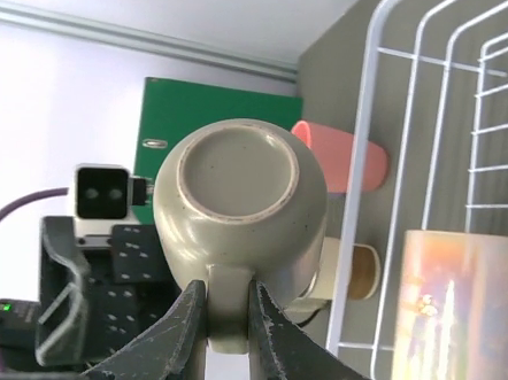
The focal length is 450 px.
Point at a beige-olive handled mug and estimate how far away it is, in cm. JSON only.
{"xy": [239, 198], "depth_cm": 14.1}
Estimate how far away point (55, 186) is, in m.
0.819
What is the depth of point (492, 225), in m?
0.360
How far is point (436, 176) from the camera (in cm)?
43.4
